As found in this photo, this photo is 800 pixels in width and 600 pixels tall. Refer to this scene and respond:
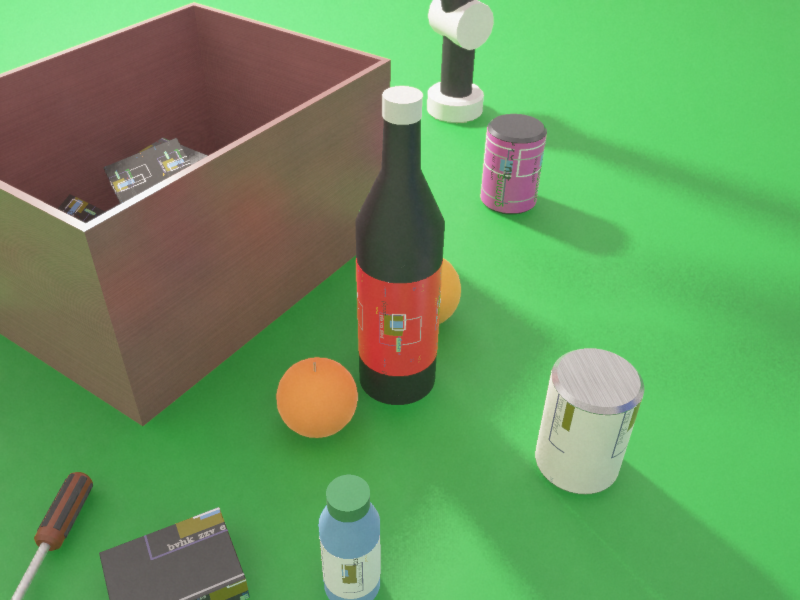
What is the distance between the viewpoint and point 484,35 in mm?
1121

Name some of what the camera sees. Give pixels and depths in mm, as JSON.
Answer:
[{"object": "bottle", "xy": [350, 541], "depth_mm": 525}, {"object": "can", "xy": [588, 420], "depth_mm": 598}]

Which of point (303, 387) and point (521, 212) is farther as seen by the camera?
point (521, 212)

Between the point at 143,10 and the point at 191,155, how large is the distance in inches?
31.87

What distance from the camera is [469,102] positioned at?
1.17m

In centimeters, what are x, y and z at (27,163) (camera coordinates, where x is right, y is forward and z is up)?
(-40.8, 83.8, 15.0)

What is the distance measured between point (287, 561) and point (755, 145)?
93.7 cm

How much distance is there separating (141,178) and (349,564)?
497 mm

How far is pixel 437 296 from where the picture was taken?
677 mm

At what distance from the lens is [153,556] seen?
0.58 metres

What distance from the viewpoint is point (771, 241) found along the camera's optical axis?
958mm

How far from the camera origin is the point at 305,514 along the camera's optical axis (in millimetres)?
641

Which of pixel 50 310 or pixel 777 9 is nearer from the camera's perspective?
pixel 50 310

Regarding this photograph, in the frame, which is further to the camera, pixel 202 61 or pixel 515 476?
pixel 202 61

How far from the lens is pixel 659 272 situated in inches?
35.64

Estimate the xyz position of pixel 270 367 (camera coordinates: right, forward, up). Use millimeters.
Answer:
(-131, 774, -68)

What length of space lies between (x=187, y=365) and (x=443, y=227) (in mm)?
286

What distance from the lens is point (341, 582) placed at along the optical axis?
0.56 m
